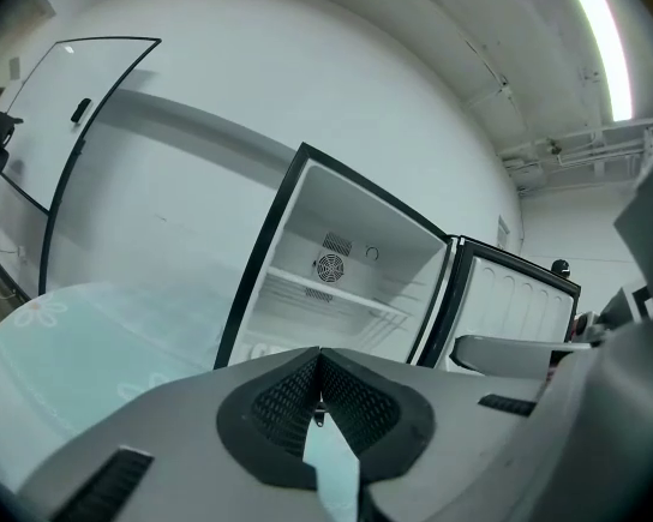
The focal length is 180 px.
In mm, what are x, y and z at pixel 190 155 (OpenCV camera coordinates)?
(-639, -493, 650)

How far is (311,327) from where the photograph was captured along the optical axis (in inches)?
20.01

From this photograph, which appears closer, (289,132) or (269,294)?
(269,294)

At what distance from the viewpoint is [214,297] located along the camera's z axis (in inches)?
29.21

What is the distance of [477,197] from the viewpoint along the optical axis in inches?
48.59

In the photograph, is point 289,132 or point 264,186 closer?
point 289,132

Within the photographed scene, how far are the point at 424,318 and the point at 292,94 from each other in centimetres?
103.0

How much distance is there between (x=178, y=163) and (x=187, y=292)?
0.603 meters

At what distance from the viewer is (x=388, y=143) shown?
86.0 centimetres

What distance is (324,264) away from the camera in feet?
1.632

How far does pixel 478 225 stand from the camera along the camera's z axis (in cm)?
125.8

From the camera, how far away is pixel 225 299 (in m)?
0.760

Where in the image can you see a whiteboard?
(52, 121)

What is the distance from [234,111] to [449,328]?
1.042 m

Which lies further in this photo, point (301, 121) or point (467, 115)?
point (467, 115)

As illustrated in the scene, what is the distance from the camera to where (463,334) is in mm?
323

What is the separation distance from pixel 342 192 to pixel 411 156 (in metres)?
0.904

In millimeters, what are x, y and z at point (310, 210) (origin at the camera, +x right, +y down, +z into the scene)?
(-43, -134, 467)
